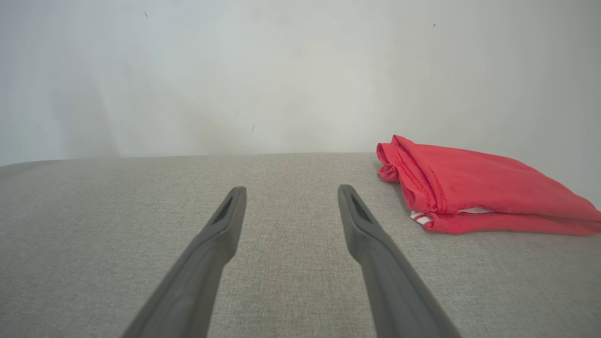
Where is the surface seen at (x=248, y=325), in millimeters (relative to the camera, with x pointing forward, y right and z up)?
(157, -37, -97)

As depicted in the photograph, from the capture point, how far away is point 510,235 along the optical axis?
221mm

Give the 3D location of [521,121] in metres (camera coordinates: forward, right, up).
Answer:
(0.512, 0.510, 0.150)

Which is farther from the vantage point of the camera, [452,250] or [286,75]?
[286,75]

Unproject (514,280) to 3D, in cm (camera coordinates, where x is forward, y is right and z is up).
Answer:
(17.9, 17.4, -7.8)

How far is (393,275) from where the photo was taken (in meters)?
0.067

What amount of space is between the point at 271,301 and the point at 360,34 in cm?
49.7

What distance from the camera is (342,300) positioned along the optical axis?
0.558ft

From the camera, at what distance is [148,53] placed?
0.478 metres

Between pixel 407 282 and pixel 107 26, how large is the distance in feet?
2.260

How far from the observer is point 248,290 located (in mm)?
177

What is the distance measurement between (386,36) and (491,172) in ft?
1.120

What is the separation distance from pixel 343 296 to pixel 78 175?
43.2cm

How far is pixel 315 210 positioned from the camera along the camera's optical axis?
0.255 metres

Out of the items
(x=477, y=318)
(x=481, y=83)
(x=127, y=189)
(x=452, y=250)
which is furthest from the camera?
(x=481, y=83)

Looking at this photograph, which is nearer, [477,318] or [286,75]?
[477,318]

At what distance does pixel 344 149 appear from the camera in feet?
1.861

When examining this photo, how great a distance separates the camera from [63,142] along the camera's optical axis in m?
0.588

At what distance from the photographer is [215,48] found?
0.470m

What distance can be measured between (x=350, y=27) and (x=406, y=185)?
1.207 feet

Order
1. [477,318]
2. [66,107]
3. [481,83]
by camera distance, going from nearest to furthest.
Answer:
1. [477,318]
2. [481,83]
3. [66,107]

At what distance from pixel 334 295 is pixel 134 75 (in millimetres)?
615

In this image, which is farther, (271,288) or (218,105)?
(218,105)
